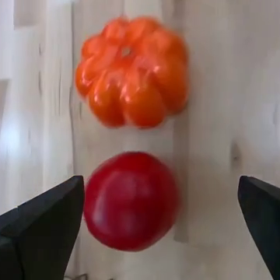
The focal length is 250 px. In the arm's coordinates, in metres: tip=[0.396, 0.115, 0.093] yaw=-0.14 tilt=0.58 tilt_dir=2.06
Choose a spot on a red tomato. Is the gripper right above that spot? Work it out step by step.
Red tomato: at (131, 199)
Going straight down, the gripper lands at: (197, 178)
Error right in the picture ~ -0.033 m
Error up in the picture ~ -0.012 m
Picture right, in the arm's axes = (cos(yaw), sin(yaw)) = (cos(-0.14), sin(-0.14)) = (0.990, -0.140)
Picture up, in the arm's axes = (-sin(yaw), cos(yaw)) = (0.140, 0.990)
Move = error right * picture right + error up * picture up = -0.033 * (0.990, -0.140) + (-0.012) * (0.140, 0.990) = (-0.034, -0.007) m
New position = tip + move = (0.396, 0.115) + (-0.034, -0.007) = (0.362, 0.108) m
Distance to move = sqrt((-0.034)**2 + (-0.007)**2) = 0.035 m
Lined up (within 0.02 m)? 0.035 >= 0.02, so no
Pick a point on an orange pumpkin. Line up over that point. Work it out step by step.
Orange pumpkin: at (131, 71)
Going straight down, the gripper lands at: (197, 178)
Error right in the picture ~ -0.028 m
Error up in the picture ~ 0.067 m
Picture right, in the arm's axes = (cos(yaw), sin(yaw)) = (cos(-0.14), sin(-0.14)) = (0.990, -0.140)
Picture up, in the arm's axes = (-sin(yaw), cos(yaw)) = (0.140, 0.990)
Move = error right * picture right + error up * picture up = -0.028 * (0.990, -0.140) + 0.067 * (0.140, 0.990) = (-0.018, 0.070) m
New position = tip + move = (0.396, 0.115) + (-0.018, 0.070) = (0.378, 0.185) m
Distance to move = sqrt((-0.018)**2 + 0.070**2) = 0.072 m
Lined up before moving (within 0.02 m)? 0.072 >= 0.02, so no
